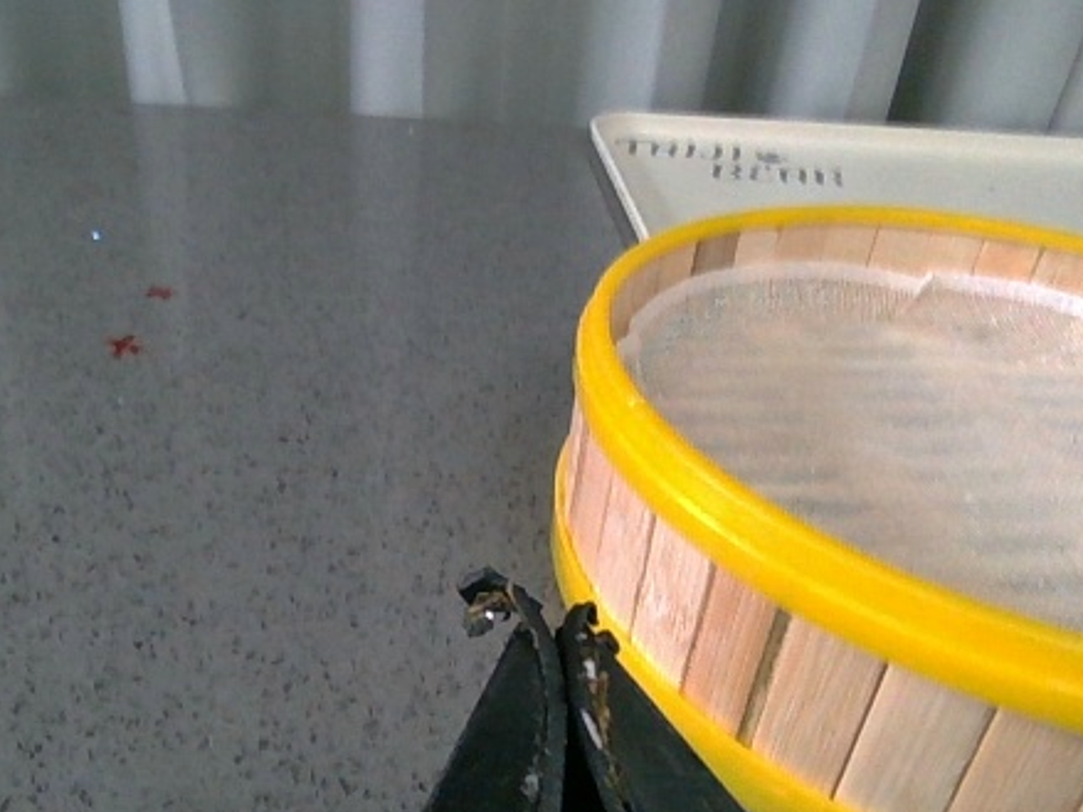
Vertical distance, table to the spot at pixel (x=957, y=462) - 2.9 centimeters
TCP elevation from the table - 9.8 centimeters
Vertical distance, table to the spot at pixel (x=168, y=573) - 0.0 centimeters
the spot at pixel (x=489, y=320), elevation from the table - 0.0 centimeters
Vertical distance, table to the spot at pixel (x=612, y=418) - 6.3 centimeters
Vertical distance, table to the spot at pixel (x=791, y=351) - 3.0 centimeters
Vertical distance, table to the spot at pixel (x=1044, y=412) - 2.9 centimeters
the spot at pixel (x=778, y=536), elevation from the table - 6.5 centimeters
